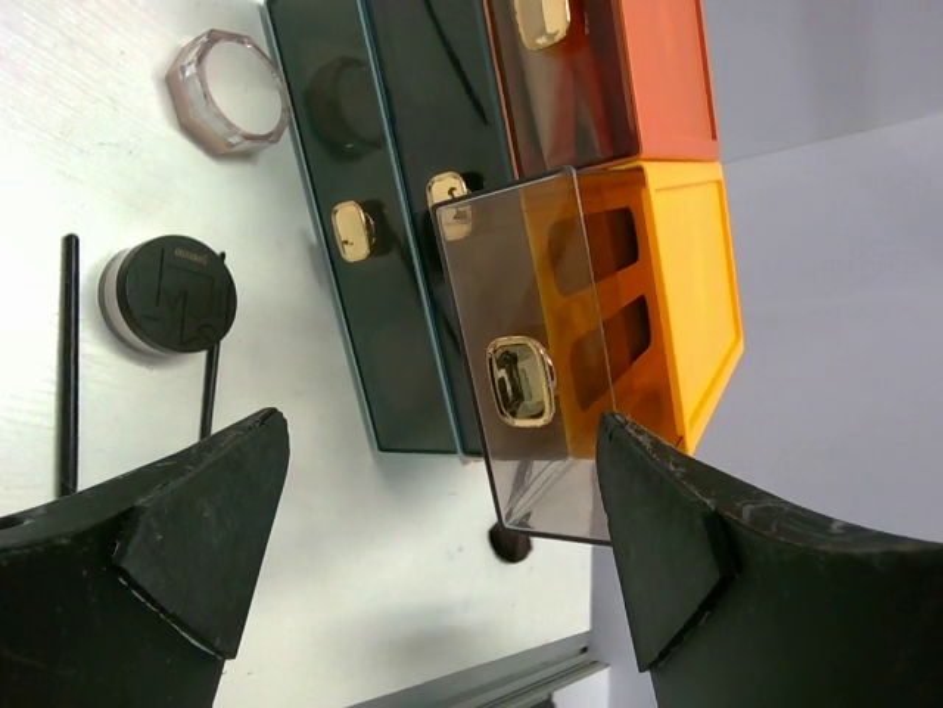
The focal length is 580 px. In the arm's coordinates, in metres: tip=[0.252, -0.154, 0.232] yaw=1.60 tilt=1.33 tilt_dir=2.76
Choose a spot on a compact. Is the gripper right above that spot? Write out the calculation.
Compact: at (168, 288)
Where the gripper would land: (43, 448)
Offset right in the picture ≈ 0.033 m
Offset up in the picture ≈ 0.081 m
Picture right, in the arm's axes = (cos(yaw), sin(yaw)) = (cos(1.60), sin(1.60)) = (-0.029, 1.000)
Picture up, in the arm's axes = (-sin(yaw), cos(yaw)) = (-1.000, -0.029)
Move = offset right × picture right + offset up × picture up = 0.033 × (-0.029, 1.000) + 0.081 × (-1.000, -0.029) = (-0.082, 0.031) m
Goal = tip + move = (0.252, -0.154) + (-0.082, 0.031) = (0.170, -0.123) m
Distance to move = √((-0.082)² + 0.031²) = 0.088 m
Lined up (within 0.02 m)? 0.088 ≥ 0.02, so no
